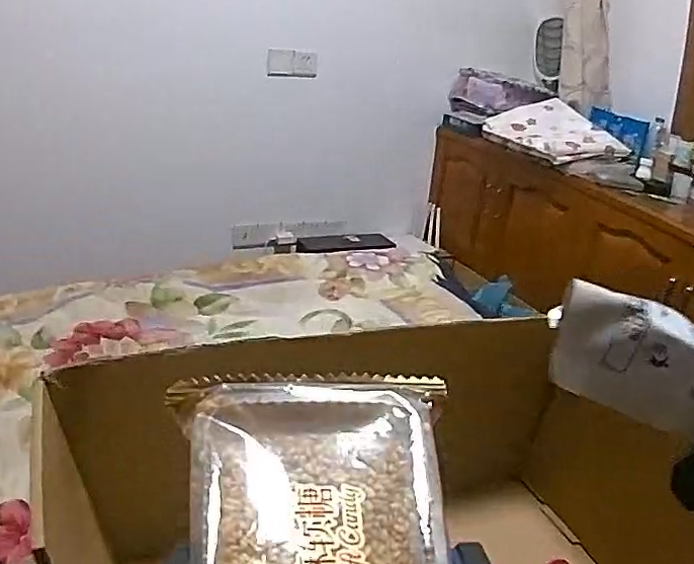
How far is it from pixel (358,168) over to pixel (522,254), in feet?
Looks like 2.2 feet.
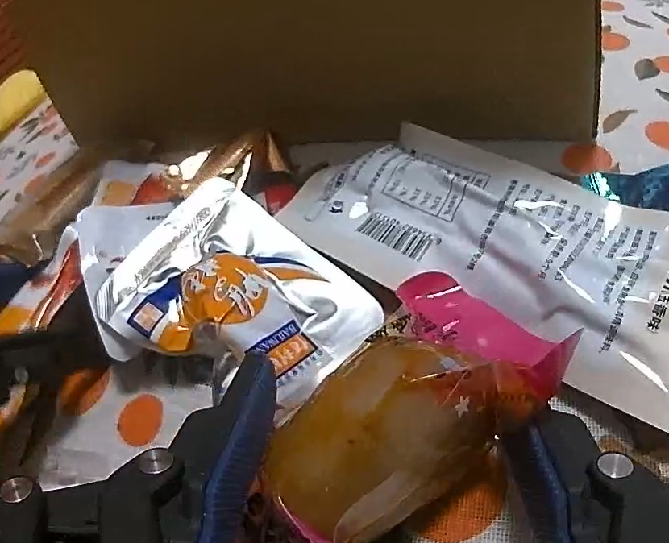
How far is it from pixel (128,475) over to pixel (246,118), in feet?
Looks like 0.6 feet.
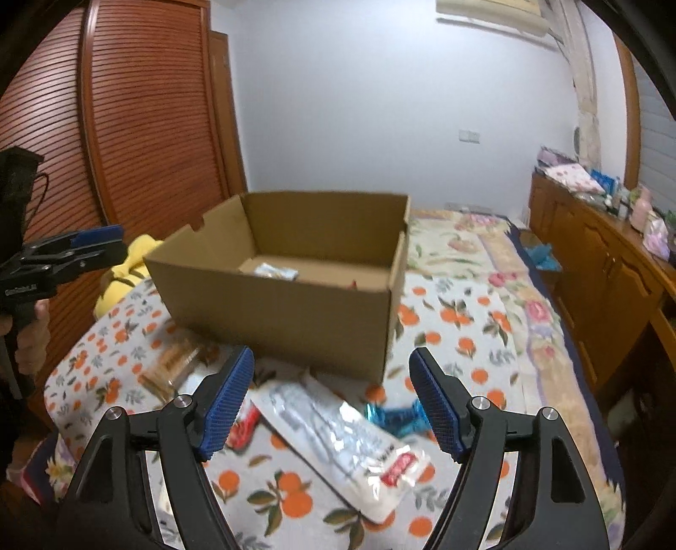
How far is it from pixel (483,329) over to pixel (426,189), in feet?
Looks like 6.2 feet.
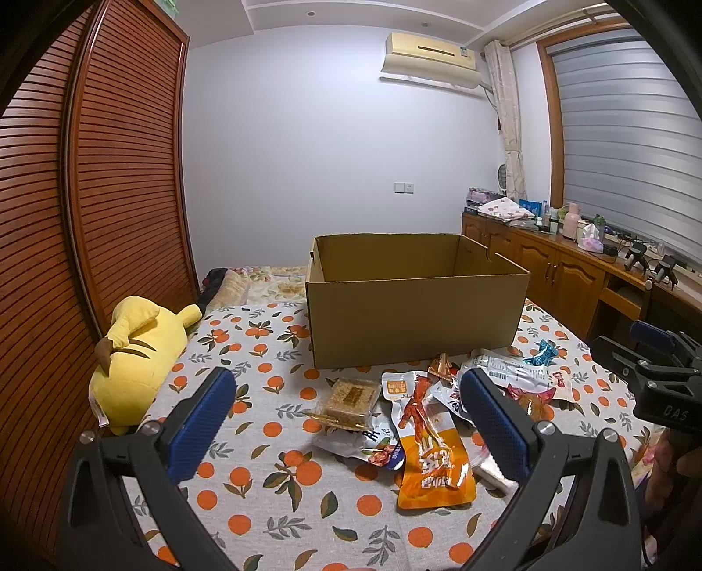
How far is it from pixel (456,301) over to pixel (524,221), in feet?
Looks like 6.0 feet.
